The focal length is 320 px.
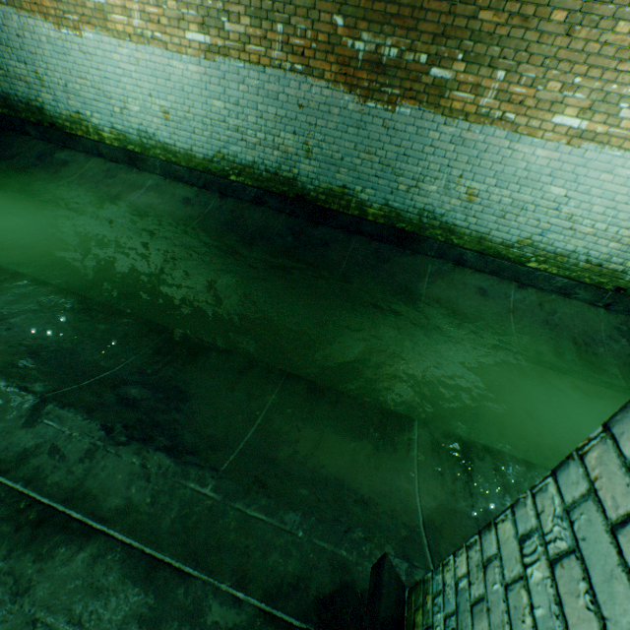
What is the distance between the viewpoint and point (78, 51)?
16.6ft

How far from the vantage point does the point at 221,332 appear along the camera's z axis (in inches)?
135

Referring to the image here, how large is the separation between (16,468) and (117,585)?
2.77 ft

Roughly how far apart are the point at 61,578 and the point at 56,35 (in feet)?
24.1

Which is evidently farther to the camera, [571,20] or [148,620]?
[571,20]

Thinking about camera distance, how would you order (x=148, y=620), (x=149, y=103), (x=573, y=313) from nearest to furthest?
(x=148, y=620)
(x=573, y=313)
(x=149, y=103)

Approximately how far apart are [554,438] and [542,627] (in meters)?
3.17

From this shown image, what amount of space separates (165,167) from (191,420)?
16.6 ft

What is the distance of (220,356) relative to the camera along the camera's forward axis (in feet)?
9.77

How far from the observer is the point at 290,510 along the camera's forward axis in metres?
1.73

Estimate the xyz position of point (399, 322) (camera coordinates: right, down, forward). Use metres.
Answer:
(1.13, 0.10, 4.22)

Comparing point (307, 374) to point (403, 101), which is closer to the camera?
point (307, 374)

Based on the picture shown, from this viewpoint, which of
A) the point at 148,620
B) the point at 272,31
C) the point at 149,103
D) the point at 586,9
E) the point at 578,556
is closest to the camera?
the point at 578,556

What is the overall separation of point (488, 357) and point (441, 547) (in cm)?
272

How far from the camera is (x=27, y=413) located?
6.17 feet

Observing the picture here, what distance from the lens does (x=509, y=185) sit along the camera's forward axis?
14.1 feet

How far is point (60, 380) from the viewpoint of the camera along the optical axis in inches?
88.4

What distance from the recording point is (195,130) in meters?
5.19

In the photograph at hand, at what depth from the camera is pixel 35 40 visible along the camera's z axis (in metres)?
5.17

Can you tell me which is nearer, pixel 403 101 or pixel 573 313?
pixel 403 101

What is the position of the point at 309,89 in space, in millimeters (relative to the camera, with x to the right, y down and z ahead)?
(-75, -3149, 4391)

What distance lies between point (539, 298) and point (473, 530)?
12.7 feet

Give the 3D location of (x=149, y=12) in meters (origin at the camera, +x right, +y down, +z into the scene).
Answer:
(-2.34, -4.28, 4.45)
